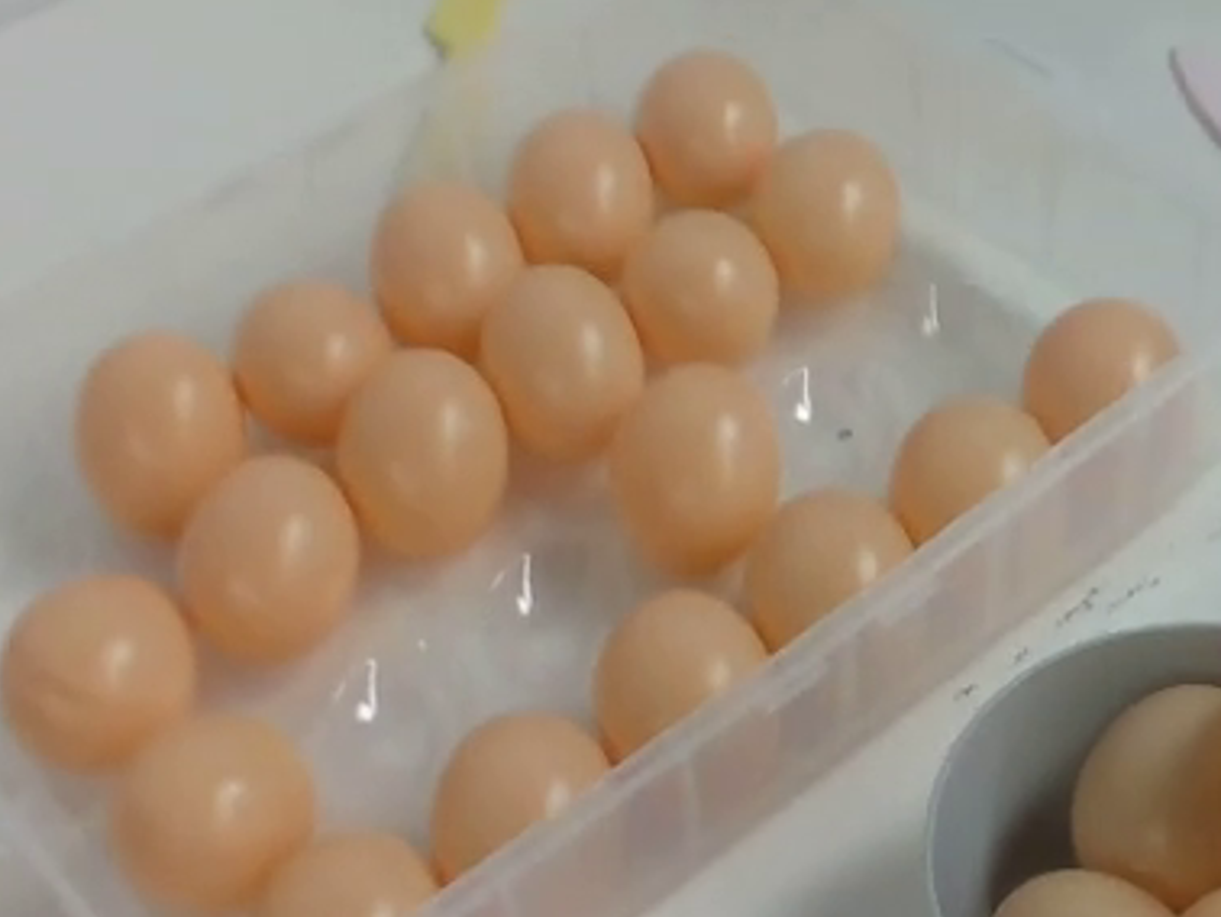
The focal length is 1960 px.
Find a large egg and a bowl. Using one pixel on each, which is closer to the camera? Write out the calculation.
Large egg: pixel (159, 431), depth ≈ 49.2 cm
Bowl: pixel (1006, 783), depth ≈ 42.5 cm
Comparison: 42.5 < 49.2
Closer: bowl
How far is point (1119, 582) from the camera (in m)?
0.496
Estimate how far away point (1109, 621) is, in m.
0.487
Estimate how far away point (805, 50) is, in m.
0.598
